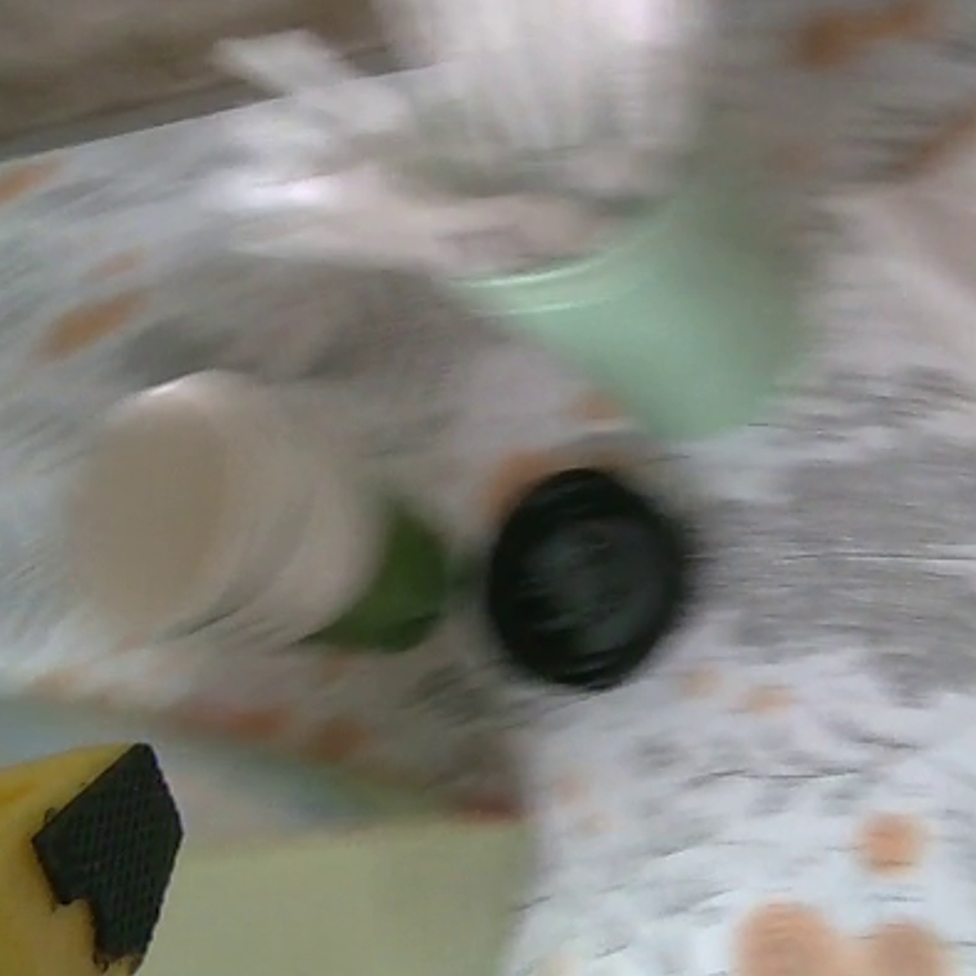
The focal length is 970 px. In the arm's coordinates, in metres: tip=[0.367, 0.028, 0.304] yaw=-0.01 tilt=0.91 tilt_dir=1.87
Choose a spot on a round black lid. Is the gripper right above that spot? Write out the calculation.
Round black lid: at (585, 578)
Spot straight below the gripper: (941, 815)
Error right in the picture ≈ -0.129 m
Error up in the picture ≈ 0.094 m
Picture right, in the arm's axes = (cos(yaw), sin(yaw)) = (cos(-0.01), sin(-0.01)) = (1.000, -0.010)
Picture up, in the arm's axes = (-sin(yaw), cos(yaw)) = (0.010, 1.000)
Move = error right × picture right + error up × picture up = -0.129 × (1.000, -0.010) + 0.094 × (0.010, 1.000) = (-0.128, 0.095) m
Goal = tip + move = (0.367, 0.028) + (-0.128, 0.095) = (0.239, 0.123) m
Length of the move = √((-0.128)² + 0.095²) = 0.159 m
Lined up (within 0.02 m)? 0.159 ≥ 0.02, so no
